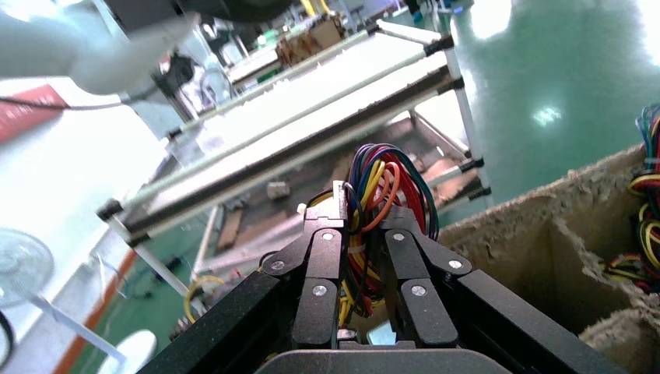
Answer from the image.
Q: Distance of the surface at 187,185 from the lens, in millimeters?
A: 1041 mm.
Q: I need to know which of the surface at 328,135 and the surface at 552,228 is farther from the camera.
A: The surface at 328,135.
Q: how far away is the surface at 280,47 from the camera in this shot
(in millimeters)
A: 2260 mm.
